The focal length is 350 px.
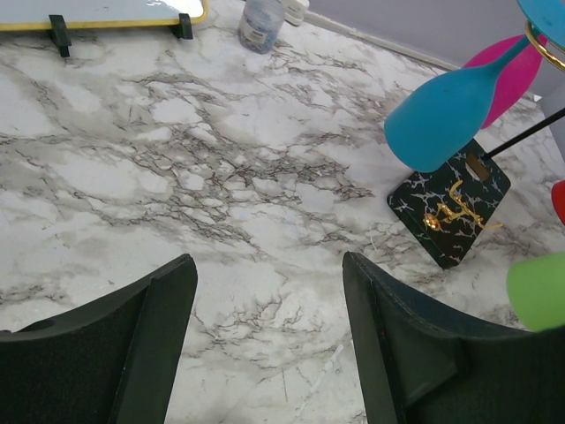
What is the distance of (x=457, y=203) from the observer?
1.753 feet

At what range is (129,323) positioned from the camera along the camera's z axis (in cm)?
8.4

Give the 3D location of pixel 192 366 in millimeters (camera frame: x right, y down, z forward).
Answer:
(-88, 142, 327)

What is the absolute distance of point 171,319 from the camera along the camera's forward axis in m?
0.12

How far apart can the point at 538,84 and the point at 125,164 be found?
94.8 centimetres

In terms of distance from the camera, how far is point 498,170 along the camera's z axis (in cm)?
61.8

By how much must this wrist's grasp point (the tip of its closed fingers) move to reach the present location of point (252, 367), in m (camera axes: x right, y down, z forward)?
(-0.027, 0.134, 0.198)

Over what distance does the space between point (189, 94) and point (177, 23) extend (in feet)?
0.32

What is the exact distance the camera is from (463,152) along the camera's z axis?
59.7cm

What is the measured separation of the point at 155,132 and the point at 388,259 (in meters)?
0.34

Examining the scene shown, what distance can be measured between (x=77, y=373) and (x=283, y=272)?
0.34 m

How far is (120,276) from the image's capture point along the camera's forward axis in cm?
33.2

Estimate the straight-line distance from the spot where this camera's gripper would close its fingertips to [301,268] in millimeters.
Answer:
267

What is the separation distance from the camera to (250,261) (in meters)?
0.39

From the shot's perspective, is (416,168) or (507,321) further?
(507,321)

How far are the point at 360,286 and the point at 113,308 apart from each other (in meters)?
0.07

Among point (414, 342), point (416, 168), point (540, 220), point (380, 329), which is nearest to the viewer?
point (414, 342)

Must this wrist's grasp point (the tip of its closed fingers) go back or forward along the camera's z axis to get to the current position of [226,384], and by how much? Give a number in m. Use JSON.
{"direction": "forward", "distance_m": 0.183}

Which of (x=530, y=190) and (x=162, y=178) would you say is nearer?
(x=162, y=178)

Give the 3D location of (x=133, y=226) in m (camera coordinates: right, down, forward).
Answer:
(-0.156, 0.010, 0.354)

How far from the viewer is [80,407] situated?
6.6 cm

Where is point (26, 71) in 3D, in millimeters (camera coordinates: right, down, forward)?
(-282, -157, 372)

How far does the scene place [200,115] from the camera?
1.440ft

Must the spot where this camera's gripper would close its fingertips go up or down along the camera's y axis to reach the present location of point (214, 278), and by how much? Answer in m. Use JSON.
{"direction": "down", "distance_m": 0.047}

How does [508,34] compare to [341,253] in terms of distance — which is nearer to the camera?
[341,253]

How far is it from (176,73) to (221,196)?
181mm

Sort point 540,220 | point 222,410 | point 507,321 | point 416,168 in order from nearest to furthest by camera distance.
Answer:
point 222,410 < point 416,168 < point 507,321 < point 540,220
